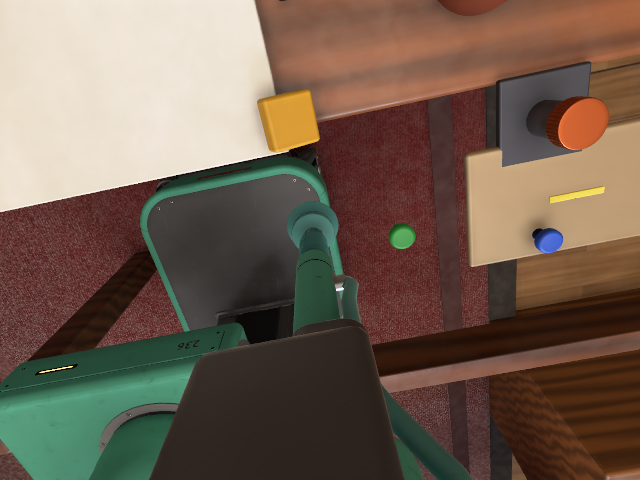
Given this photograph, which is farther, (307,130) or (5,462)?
(5,462)

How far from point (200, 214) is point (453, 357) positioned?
667 millimetres

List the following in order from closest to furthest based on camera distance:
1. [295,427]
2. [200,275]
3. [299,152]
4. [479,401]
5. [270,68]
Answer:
[295,427] → [270,68] → [200,275] → [299,152] → [479,401]

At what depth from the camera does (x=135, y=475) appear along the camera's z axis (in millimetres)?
353

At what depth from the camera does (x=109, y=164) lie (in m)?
0.370

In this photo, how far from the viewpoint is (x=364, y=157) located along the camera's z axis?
110.7 centimetres

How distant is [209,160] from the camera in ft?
1.219

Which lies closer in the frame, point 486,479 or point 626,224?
point 626,224

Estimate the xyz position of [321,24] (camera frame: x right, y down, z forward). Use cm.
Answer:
(0.1, -20.1, 33.7)

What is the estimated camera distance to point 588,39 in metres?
0.349

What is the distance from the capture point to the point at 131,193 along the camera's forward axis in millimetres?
1128

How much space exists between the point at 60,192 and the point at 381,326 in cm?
116.8

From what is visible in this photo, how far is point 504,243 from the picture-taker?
42.3 centimetres

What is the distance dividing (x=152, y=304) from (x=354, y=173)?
0.847m

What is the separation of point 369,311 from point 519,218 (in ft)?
3.179

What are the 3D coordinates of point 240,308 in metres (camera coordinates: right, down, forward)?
(-0.226, 0.195, 1.029)

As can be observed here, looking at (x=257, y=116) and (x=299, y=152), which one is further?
(x=299, y=152)

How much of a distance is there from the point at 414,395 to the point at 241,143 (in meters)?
1.448

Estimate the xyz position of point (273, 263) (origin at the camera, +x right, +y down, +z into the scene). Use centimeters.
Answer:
(-12.6, 6.4, 98.2)

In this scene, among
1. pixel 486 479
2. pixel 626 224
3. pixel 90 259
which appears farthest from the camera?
pixel 486 479

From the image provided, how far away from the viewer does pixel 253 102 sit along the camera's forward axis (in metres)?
0.351

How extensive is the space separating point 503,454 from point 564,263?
3.197 ft

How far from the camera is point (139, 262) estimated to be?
112.5cm
